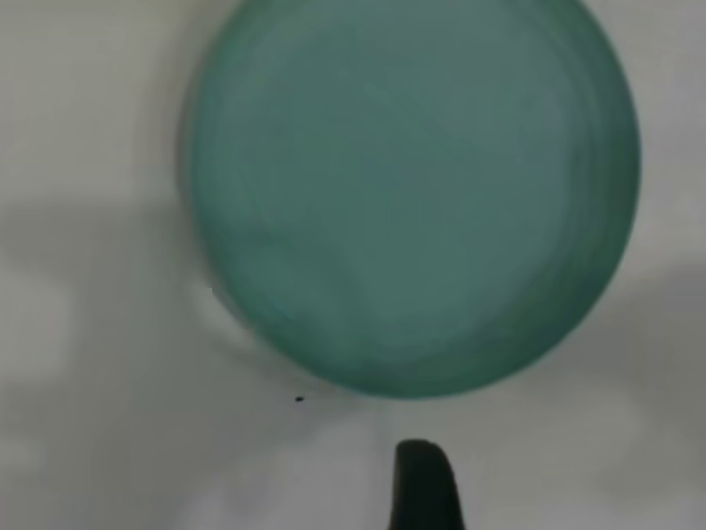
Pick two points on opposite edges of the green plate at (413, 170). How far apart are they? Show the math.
Actual size ~ 20.8 cm
Edges: (189, 198), (635, 198)
Size in the image = 635 - 189 = 446 px
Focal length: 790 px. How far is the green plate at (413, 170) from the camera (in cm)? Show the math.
Depth = focal length * actual size / size in the image = 790 * 20.8 / 446 = 36.8 cm
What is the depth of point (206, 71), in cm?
32.9
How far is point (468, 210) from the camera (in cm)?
36.1
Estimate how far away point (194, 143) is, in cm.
33.1
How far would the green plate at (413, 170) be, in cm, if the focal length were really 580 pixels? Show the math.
Depth = focal length * actual size / size in the image = 580 * 20.8 / 446 = 27.0 cm
